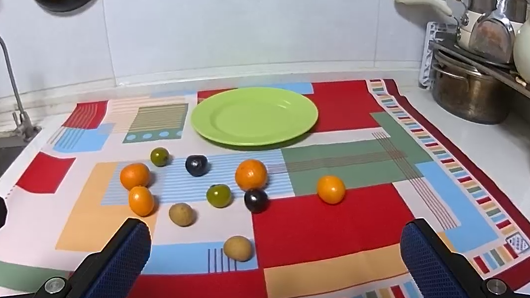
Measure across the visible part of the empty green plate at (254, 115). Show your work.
Physical span ≈ 21.6 cm
Edges: (191, 116), (317, 116)
Span in the image = 317 − 191 = 126 px
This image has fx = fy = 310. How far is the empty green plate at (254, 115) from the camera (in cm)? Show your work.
Depth = focal length × physical span ÷ span in the image = 310 × 21.6 ÷ 126 = 53.1 cm
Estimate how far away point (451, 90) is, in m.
0.54
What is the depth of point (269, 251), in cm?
29.0
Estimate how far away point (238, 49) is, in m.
0.61
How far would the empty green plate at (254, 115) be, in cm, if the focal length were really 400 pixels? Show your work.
Depth = focal length × physical span ÷ span in the image = 400 × 21.6 ÷ 126 = 68.6 cm
